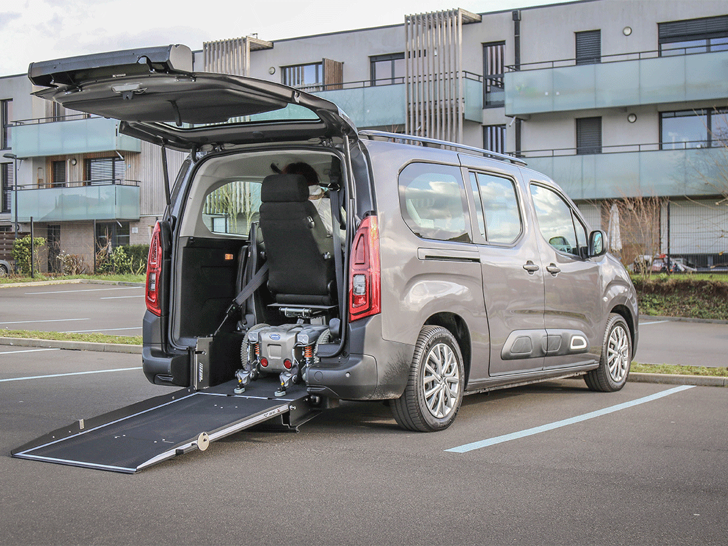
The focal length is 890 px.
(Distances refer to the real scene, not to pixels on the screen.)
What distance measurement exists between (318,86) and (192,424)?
33.6 meters

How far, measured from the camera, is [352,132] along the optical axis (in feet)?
20.7

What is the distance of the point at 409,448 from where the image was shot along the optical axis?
603 cm

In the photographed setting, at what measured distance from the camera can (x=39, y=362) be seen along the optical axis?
419 inches

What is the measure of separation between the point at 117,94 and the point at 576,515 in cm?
377

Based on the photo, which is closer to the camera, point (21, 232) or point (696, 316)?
point (696, 316)

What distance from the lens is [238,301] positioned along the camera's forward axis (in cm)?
721

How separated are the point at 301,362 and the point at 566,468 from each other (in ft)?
6.83

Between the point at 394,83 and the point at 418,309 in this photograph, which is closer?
the point at 418,309

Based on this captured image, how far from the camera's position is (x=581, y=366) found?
838cm

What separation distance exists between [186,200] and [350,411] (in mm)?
2242

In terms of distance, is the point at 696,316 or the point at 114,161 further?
the point at 114,161

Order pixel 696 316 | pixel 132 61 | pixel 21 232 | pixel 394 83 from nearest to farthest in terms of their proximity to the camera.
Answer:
1. pixel 132 61
2. pixel 696 316
3. pixel 394 83
4. pixel 21 232

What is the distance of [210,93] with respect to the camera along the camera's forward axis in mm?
5691

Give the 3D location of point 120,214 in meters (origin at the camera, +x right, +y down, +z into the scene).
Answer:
(-11.68, -2.83, 42.34)

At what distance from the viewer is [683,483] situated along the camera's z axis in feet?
17.1

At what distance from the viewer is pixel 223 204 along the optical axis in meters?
7.56

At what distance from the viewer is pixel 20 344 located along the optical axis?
41.3ft

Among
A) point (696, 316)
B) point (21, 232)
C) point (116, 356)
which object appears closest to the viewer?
point (116, 356)

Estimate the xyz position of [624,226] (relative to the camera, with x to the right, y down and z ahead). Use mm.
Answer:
(7152, -1276, 24361)

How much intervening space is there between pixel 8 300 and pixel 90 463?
67.0ft

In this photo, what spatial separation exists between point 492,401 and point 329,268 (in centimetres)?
238

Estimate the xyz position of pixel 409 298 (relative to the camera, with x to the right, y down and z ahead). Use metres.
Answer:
(0.32, 0.18, 6.33)
